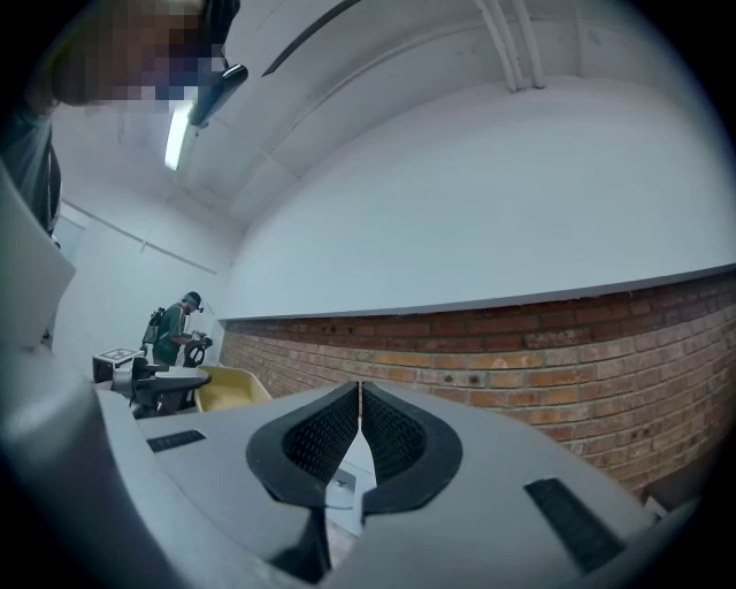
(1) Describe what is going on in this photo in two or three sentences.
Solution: A wide, fisheye view from a gripper shows its two dark, textured fingers in front of a room with white upper walls and brick below. In the background on the left, a person in a green top and a dark cap stands looking down at something in their hands, near a yellow object. Part of another person, blurred by pixelation, is visible at the top left.
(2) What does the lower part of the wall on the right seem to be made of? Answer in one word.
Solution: Brick
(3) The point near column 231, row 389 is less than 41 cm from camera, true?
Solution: yes
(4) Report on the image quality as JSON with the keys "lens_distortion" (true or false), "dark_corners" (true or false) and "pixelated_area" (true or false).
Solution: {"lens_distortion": true, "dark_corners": true, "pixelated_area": true}
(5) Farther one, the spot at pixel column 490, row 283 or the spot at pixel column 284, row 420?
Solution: spot at pixel column 490, row 283
